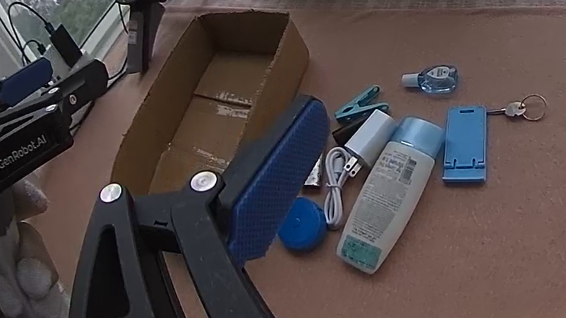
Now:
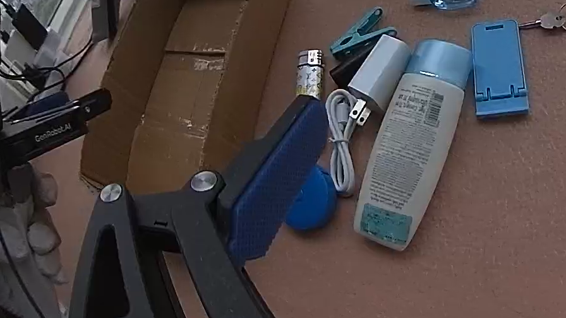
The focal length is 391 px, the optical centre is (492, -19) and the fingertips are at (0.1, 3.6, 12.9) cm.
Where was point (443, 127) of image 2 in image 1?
[414, 185]
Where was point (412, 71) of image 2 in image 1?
[395, 140]
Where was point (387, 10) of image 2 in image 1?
[383, 88]
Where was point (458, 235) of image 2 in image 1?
[416, 269]
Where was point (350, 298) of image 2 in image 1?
[324, 306]
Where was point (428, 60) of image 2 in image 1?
[409, 133]
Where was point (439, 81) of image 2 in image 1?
[414, 150]
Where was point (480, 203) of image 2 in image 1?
[437, 247]
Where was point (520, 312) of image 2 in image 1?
out of view
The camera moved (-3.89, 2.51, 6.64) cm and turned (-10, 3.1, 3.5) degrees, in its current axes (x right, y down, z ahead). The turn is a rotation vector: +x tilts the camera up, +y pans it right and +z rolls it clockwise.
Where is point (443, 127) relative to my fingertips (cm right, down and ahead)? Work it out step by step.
Same point in image 1: (414, 185)
Lens distortion: too large to triangulate
Estimated depth: about 22.8 cm
Right of the camera: about -3.0 cm
Down from the camera: about 9.0 cm
Offset = (right, down, depth) - fingertips = (-3.0, 9.0, 22.8) - (0.1, 3.6, 12.9) = (-3.1, 5.4, 9.9) cm
Between the fingers? no
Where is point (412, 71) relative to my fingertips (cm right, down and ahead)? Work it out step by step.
Same point in image 1: (395, 140)
Lens distortion: too large to triangulate
Estimated depth: about 24.9 cm
Right of the camera: about -5.2 cm
Down from the camera: about 5.9 cm
Offset = (right, down, depth) - fingertips = (-5.2, 5.9, 24.9) - (0.1, 3.6, 12.9) = (-5.3, 2.3, 12.0) cm
Between the fingers? no
